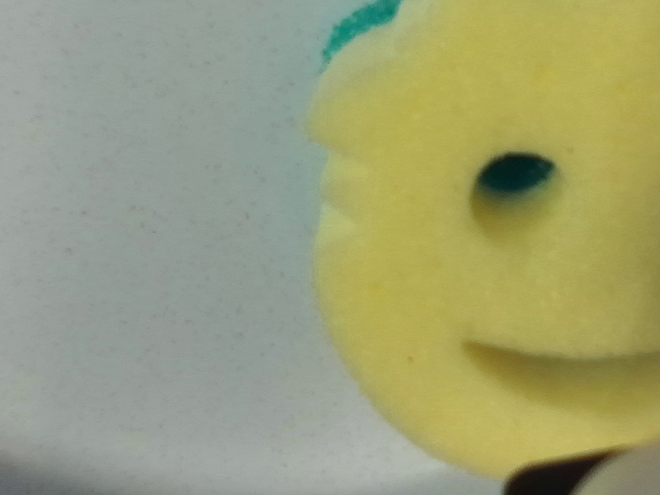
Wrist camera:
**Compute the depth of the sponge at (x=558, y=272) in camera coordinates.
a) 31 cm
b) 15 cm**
b

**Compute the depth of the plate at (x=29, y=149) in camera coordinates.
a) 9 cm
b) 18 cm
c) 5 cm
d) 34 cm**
b

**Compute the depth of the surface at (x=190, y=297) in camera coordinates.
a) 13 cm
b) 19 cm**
b

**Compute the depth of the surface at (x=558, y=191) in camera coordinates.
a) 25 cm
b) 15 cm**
b

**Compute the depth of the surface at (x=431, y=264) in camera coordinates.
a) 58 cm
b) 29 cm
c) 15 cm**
c

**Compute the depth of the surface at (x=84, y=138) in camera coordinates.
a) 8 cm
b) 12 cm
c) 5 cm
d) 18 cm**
d

